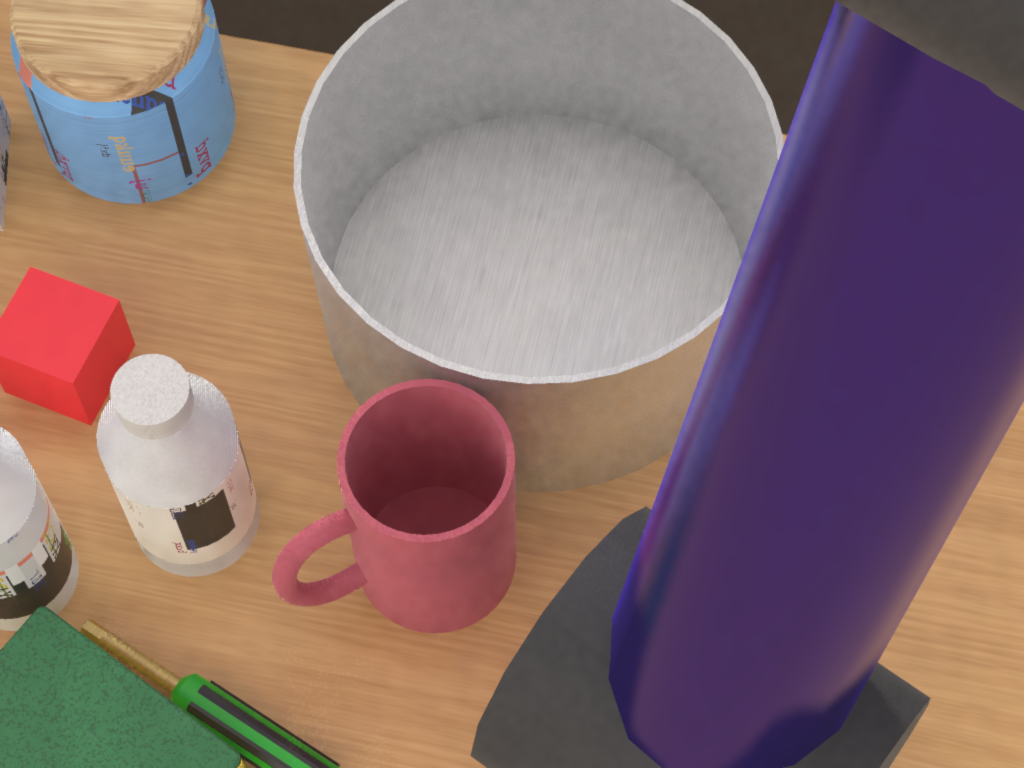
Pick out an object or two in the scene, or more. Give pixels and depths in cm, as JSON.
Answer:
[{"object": "mug", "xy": [421, 487], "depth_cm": 93.5}, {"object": "pot", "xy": [536, 214], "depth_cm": 99.4}]

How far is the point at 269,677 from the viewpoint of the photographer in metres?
0.903

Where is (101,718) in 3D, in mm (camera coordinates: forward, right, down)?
(863, -164, 133)

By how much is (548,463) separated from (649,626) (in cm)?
28.5

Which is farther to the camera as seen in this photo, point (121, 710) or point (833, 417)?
point (121, 710)

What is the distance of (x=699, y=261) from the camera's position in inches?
38.71

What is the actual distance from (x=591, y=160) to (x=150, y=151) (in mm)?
203

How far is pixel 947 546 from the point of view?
0.927 metres

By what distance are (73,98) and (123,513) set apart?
180mm

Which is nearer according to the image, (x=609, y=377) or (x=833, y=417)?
(x=833, y=417)

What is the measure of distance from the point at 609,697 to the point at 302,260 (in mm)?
379

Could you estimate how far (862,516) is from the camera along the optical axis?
543 millimetres

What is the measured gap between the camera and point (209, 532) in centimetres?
88.5

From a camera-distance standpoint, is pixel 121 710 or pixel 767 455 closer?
pixel 767 455

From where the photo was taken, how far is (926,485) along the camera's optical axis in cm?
53.6

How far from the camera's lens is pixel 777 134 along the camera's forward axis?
2.894 feet

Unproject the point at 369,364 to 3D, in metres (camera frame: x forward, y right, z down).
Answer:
(0.888, -0.059, -0.008)

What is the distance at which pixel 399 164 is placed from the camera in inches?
39.62
